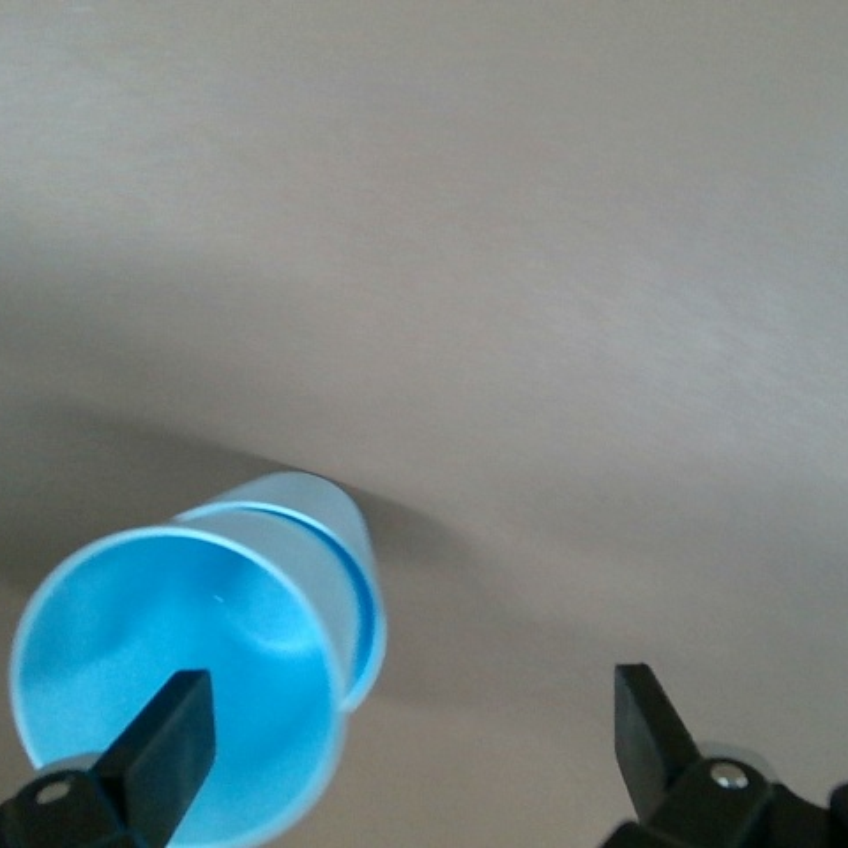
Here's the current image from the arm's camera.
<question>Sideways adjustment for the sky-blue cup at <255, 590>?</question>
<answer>Around 0.068 m left.</answer>
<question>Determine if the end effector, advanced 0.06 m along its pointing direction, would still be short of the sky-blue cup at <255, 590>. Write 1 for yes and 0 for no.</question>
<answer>1</answer>
